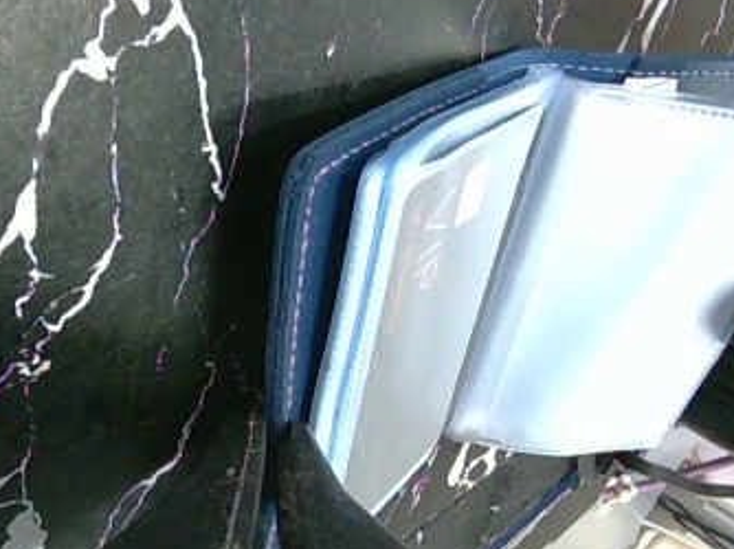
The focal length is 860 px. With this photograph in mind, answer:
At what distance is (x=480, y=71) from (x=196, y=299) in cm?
6.6

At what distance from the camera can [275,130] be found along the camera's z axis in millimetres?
125

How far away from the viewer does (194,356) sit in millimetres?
136

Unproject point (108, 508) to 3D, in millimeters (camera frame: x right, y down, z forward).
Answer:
(-42, 39, 137)

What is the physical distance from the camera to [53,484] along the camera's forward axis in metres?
0.123

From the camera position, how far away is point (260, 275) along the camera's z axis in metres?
0.140

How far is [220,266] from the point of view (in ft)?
0.426

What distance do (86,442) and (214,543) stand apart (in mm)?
46

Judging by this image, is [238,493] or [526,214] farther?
[526,214]

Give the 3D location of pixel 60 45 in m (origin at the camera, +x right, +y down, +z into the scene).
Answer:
(-0.032, -0.024, 0.090)

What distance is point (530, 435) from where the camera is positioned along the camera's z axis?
0.714 feet

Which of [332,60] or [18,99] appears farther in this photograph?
[332,60]

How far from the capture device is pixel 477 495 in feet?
1.047

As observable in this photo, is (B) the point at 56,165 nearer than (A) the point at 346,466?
Yes

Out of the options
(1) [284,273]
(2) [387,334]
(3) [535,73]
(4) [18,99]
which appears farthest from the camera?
(3) [535,73]

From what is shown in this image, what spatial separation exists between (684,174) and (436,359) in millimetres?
62

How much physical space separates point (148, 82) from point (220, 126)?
0.015 m

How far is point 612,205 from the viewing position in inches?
7.22

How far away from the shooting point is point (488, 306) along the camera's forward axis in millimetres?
196

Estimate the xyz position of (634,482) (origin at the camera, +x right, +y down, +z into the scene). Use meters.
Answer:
(0.180, 0.141, 0.596)

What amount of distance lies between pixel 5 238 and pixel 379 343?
0.066 meters

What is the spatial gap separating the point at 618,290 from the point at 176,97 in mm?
121

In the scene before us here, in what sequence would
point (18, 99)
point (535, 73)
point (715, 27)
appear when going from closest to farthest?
point (18, 99) < point (535, 73) < point (715, 27)
